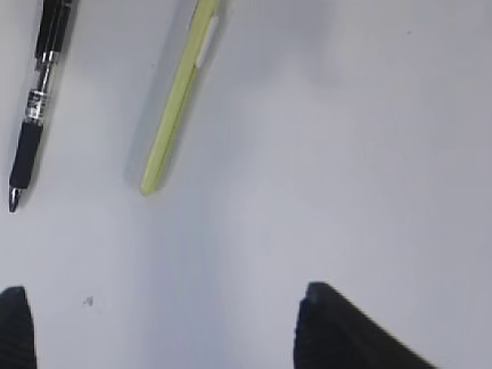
> gripper to the yellow pen near (181, 81): go left or go right? Format: JSON
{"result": "right"}
> Advance the TCP 9 centimeters along its approach direction: would it remain short of the yellow pen near (181, 81)? Format: JSON
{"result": true}
